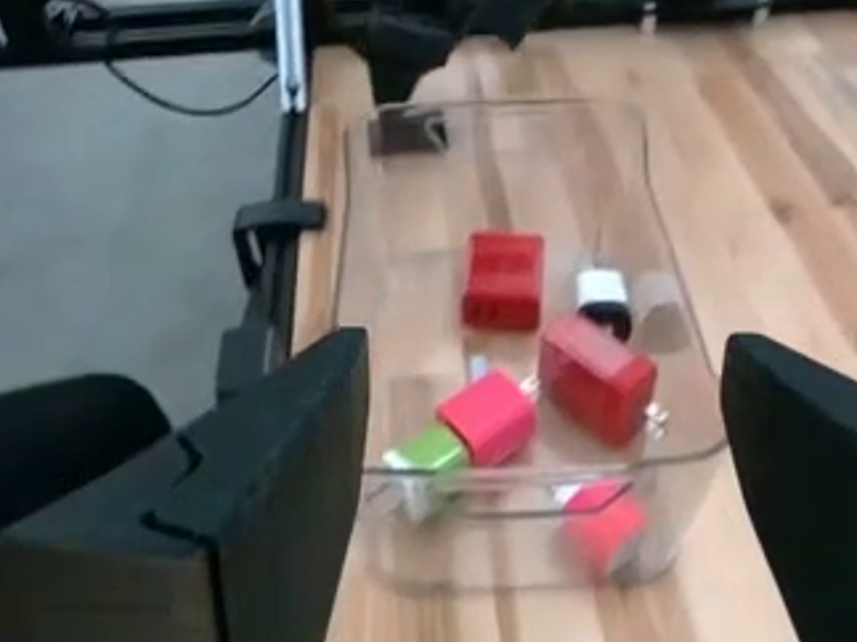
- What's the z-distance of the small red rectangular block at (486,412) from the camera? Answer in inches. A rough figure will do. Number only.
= 16
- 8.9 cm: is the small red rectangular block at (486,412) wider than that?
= Nope.
